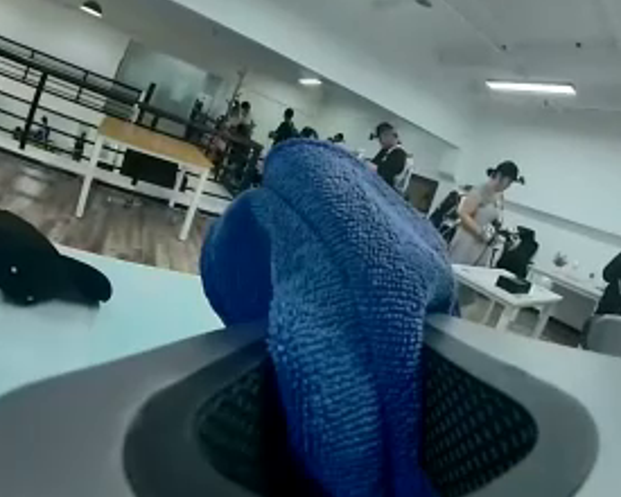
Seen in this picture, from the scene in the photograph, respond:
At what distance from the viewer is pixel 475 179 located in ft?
17.838

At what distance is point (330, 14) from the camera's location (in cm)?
368.4

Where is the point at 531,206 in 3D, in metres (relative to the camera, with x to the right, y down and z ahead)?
(3.408, -0.490, 4.638)

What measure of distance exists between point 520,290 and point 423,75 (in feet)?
13.441

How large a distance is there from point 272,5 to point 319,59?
3.040 ft

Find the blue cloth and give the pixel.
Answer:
(326, 263)

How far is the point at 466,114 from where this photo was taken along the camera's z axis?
5460 mm

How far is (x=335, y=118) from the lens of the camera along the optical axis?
21.322 ft

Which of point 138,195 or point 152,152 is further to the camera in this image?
point 138,195

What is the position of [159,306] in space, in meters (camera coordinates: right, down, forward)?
(-0.347, 0.142, 0.796)

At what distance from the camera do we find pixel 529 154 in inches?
180.53

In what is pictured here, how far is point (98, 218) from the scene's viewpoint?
270.2cm

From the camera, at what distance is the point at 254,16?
3300 mm

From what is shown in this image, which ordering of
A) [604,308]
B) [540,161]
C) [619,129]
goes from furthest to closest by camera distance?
[540,161]
[619,129]
[604,308]

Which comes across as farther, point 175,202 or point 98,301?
point 175,202

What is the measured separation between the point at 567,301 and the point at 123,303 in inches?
202.90

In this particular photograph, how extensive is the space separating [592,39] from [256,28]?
3.967m

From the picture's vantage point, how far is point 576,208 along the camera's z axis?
4061 millimetres
